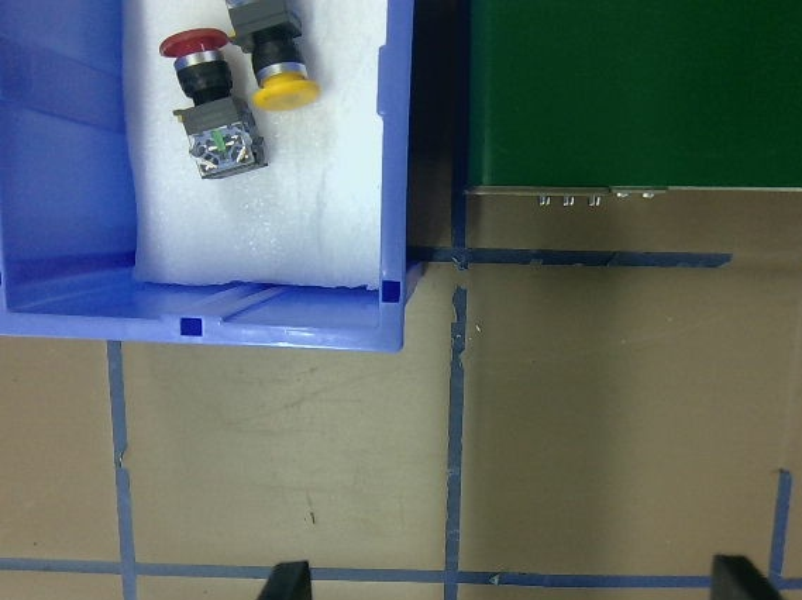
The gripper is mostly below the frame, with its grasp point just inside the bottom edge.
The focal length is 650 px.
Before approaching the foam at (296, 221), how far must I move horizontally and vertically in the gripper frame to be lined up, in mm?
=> The in-plane displacement from the gripper axis to the foam at (296, 221) amounts to 111 mm left and 102 mm up.
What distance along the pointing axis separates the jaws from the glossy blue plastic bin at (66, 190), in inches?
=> 8.4 in forward.
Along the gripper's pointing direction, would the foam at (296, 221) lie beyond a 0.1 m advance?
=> Yes.
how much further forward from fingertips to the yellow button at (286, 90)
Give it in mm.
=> Approx. 229 mm.
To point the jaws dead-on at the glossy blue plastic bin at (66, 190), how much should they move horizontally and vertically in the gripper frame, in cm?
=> The alignment correction needed for the glossy blue plastic bin at (66, 190) in the gripper frame is 22.9 cm left and 11.7 cm up.
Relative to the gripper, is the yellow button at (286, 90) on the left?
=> Yes.
